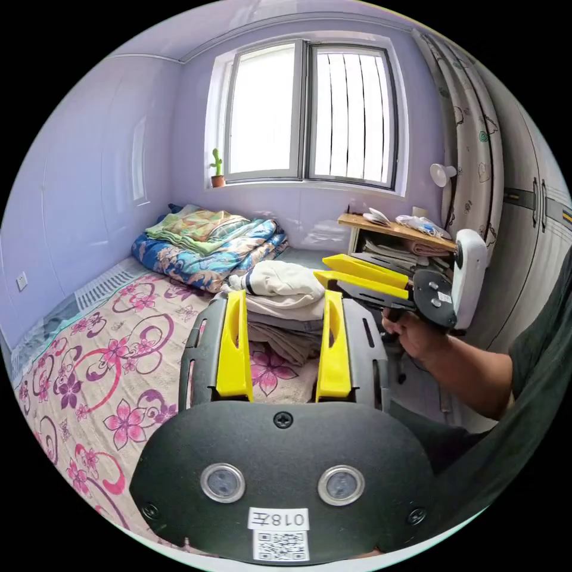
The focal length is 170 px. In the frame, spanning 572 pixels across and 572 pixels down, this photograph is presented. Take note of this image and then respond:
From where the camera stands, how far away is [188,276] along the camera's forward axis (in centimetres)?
81.0

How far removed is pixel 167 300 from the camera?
0.725 metres

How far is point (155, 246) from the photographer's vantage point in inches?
38.88

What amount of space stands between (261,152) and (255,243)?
0.861 meters

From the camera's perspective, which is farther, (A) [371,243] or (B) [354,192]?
(B) [354,192]

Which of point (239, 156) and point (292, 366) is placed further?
point (239, 156)

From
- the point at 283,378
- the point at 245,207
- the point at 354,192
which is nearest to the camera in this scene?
the point at 283,378

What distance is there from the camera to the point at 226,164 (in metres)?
1.216

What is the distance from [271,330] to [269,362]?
101 millimetres

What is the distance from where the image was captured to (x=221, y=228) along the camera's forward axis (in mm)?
1020

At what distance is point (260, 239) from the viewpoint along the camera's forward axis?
1.046 m

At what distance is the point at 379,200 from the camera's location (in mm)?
965

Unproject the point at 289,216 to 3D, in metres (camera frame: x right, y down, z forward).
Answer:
(0.009, -0.576, 1.226)

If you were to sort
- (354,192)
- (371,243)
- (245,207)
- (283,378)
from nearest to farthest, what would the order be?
(283,378), (371,243), (354,192), (245,207)

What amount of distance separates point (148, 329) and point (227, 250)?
577 mm

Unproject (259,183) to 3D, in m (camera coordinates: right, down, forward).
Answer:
(-0.228, -0.856, 1.163)

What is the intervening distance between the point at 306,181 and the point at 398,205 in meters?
0.711

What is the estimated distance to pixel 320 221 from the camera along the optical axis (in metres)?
1.174

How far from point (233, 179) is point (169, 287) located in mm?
1109

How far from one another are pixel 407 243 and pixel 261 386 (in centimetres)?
89.8

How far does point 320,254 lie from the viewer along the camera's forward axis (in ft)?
3.986

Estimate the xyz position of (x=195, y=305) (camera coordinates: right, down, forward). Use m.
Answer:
(-0.441, 0.069, 0.720)

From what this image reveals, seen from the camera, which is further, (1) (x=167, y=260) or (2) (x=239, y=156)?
(2) (x=239, y=156)
